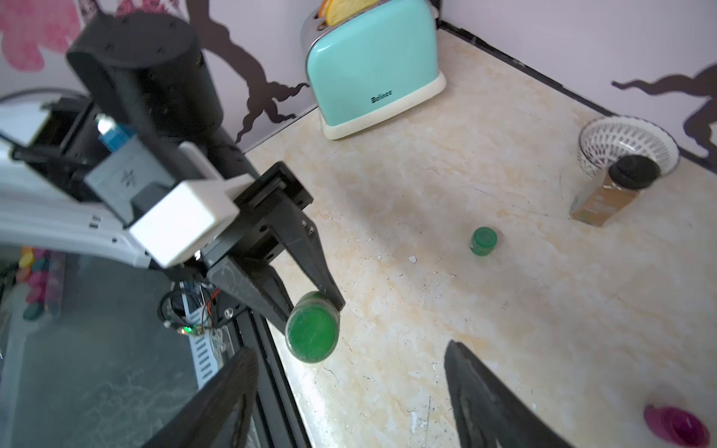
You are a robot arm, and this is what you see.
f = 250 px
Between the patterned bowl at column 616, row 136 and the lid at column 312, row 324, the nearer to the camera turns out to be the lid.
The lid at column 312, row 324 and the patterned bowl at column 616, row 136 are 22 inches apart.
